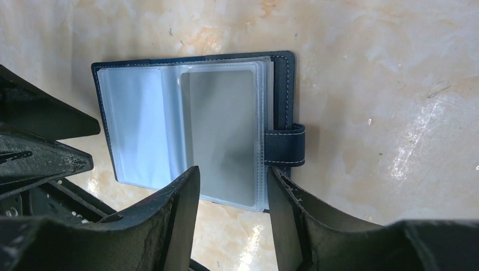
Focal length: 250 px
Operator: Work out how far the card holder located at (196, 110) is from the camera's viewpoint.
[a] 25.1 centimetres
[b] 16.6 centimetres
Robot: [b]
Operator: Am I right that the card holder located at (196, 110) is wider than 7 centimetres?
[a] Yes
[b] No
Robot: [a]
